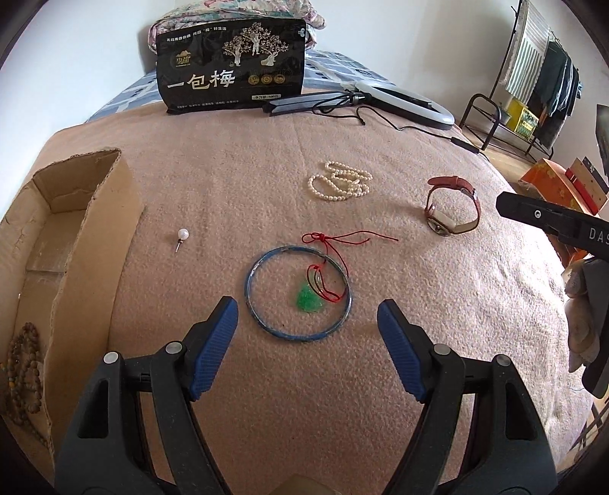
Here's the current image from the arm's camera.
how far away is the green pendant located at column 309, row 303 from the camera in this shot
(Unit: millimeters) Digits only.
149
narrower than 7 millimetres, the green pendant located at column 309, row 303? Write 1 for yes and 0 for no.
0
Is the red-strapped watch located at column 440, row 224 farther from the camera than the metal rack located at column 487, row 139, or is it the other way around?
metal rack
